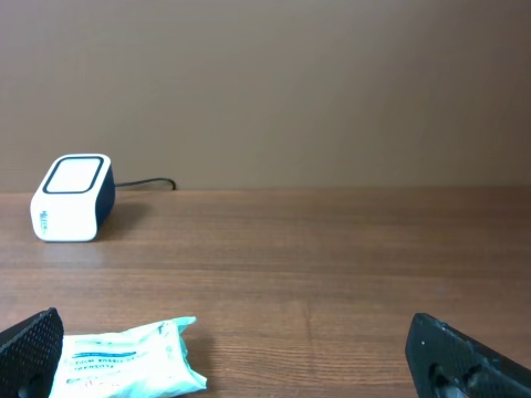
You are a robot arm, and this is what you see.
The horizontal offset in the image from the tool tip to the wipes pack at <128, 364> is 81 millimeters to the left.
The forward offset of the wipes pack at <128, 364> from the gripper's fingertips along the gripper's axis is 122 millimeters.
